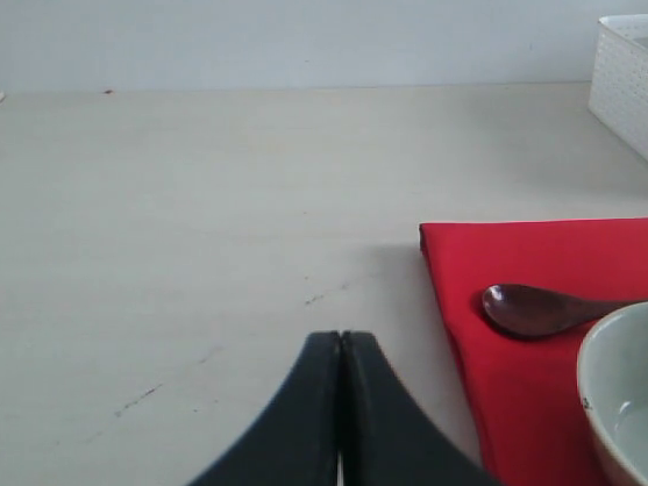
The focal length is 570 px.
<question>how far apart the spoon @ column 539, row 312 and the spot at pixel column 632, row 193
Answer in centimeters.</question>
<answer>Around 20.9 centimeters, point to point.</answer>
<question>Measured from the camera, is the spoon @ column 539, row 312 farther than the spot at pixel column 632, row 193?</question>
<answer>no</answer>
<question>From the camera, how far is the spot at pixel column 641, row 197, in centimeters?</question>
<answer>I'd estimate 48.2 centimeters.</answer>
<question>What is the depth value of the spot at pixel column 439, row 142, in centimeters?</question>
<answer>Depth: 57.0 centimeters.</answer>
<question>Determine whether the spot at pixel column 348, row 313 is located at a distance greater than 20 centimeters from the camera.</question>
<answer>yes</answer>
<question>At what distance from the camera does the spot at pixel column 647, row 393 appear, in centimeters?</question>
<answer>The depth is 29.8 centimeters.</answer>
